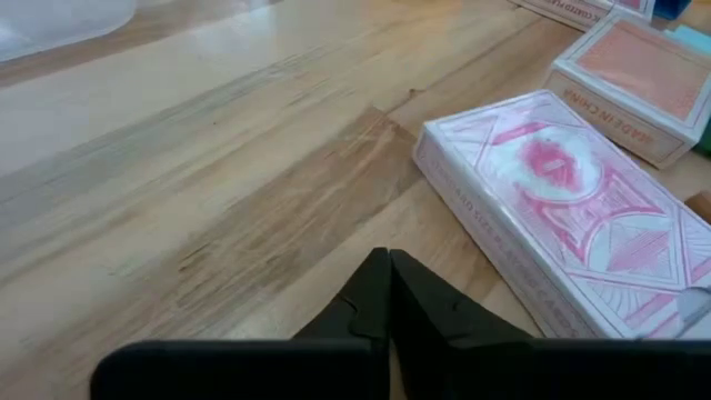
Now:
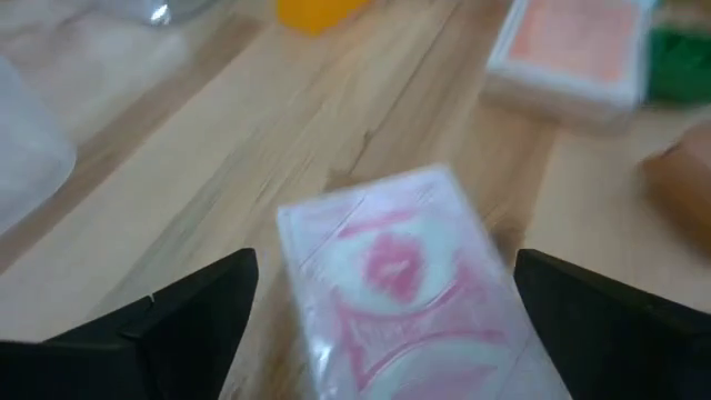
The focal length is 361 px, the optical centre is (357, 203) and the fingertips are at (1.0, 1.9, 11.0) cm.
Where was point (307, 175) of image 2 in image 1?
[345, 101]
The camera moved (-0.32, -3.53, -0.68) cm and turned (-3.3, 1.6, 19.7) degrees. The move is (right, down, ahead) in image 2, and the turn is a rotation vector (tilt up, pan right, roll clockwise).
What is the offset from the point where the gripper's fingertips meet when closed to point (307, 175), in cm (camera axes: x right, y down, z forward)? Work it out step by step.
In image 1: (345, 101)
Lens distortion: small
Without the rotation = (345, 101) rotated by (3.3, -1.6, -19.7) degrees = (297, 90)
Disparity in y = 90 - 175 = -85 px
Pixels from centre = 90 - 203 = -113 px
Depth = (focal length · move down - pixels from centre · move ahead) / disparity = (361 · (-3.53) - (-113) · (-0.68)) / (-85) = (-1274.33 - 76.84) / (-85) = -1351.17 / (-85) = 15.9 cm
Right of the camera = (x - centre x) · depth / focal length = (307 - 357) · 15.9 / 361 = -2.2 cm
Down from the camera = (y - centre y) · depth / focal length = (175 - 203) · 15.9 / 361 = -1.2 cm
Offset = (right, down, depth) - fingertips = (-2.2, -1.2, 15.9) - (1.0, 1.9, 11.0) = (-3.2, -3.1, 4.9) cm
Between the fingers? no
